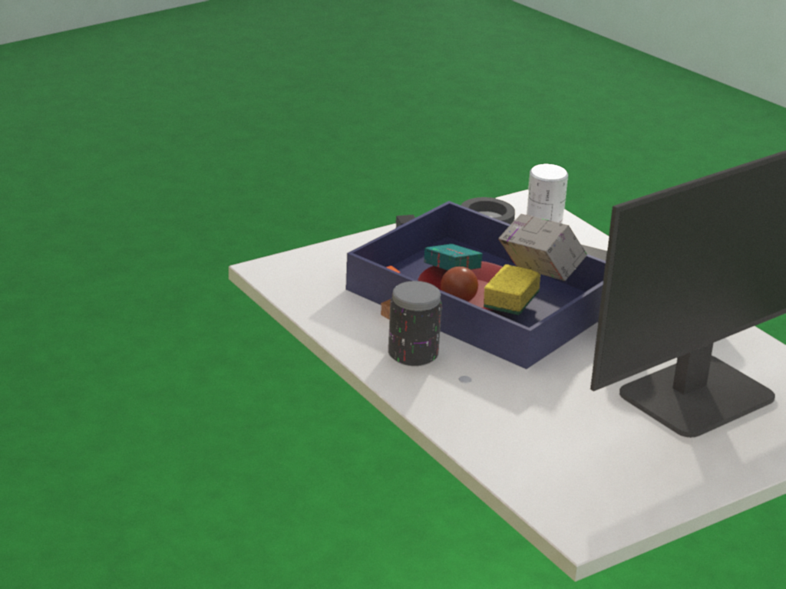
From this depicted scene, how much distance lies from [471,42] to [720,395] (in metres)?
3.980

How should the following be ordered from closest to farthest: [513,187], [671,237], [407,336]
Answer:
[671,237]
[407,336]
[513,187]

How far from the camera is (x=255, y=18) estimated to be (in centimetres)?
653.6

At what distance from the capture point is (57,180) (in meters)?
5.103

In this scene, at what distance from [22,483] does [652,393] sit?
5.543 feet

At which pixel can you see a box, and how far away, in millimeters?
(543,246), 2752 millimeters

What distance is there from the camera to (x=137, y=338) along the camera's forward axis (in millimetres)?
4265

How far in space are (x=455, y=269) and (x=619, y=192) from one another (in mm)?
2497

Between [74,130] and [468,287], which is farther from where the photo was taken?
[74,130]

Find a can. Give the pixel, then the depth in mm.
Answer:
[547, 192], 3091 mm

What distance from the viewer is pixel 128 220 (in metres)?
4.877

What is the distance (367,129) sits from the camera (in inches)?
219.44

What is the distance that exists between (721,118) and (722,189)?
3499 millimetres

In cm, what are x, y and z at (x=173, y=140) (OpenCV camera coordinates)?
(-74.7, -52.3, 541.9)

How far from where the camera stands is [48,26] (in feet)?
20.526

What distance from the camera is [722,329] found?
8.444ft

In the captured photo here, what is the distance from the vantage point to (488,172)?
5.301m

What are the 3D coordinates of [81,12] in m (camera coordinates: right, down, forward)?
(-1.236, -1.120, 6.330)

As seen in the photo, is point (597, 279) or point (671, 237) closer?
point (671, 237)
